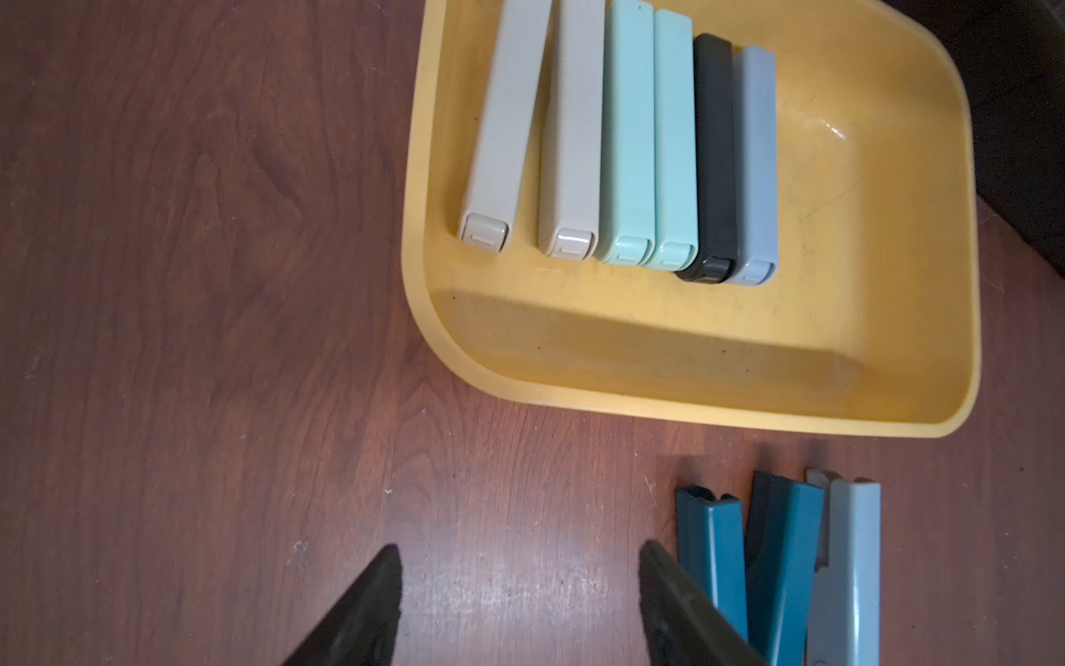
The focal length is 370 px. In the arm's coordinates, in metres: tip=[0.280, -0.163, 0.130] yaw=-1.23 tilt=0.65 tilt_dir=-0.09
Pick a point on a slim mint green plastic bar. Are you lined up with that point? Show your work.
Slim mint green plastic bar: pixel (627, 190)
Spot straight below the gripper: (462, 459)
Error right in the picture ~ 0.083 m
Error up in the picture ~ 0.137 m
Picture right, in the arm's axes = (cos(yaw), sin(yaw)) = (cos(-1.23), sin(-1.23)) = (0.334, -0.942)
Picture up, in the arm's axes = (-sin(yaw), cos(yaw)) = (0.942, 0.334)
Move = error right * picture right + error up * picture up = 0.083 * (0.334, -0.942) + 0.137 * (0.942, 0.334) = (0.157, -0.032) m
Target = tip + move = (0.280, -0.163) + (0.157, -0.032) = (0.437, -0.195) m
Length of the move = sqrt(0.157**2 + (-0.032)**2) = 0.160 m
Lined up (within 0.02 m)? 0.160 >= 0.02, so no
